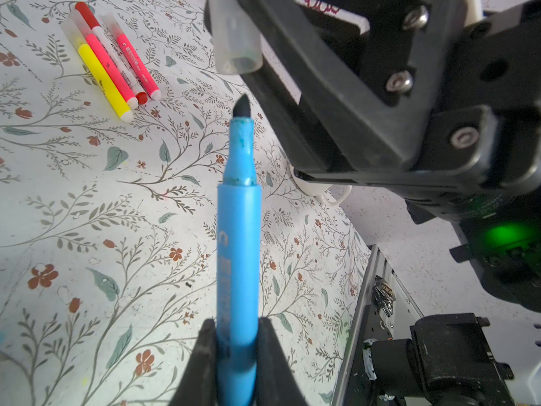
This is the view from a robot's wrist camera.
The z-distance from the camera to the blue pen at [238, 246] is 6.8 cm.
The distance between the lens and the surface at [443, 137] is 8.2 cm.
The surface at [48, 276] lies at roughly 14.5 cm from the camera.
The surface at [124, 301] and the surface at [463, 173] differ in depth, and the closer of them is the surface at [463, 173].
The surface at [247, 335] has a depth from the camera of 7.2 cm.
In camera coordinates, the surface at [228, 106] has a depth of 42.8 cm.
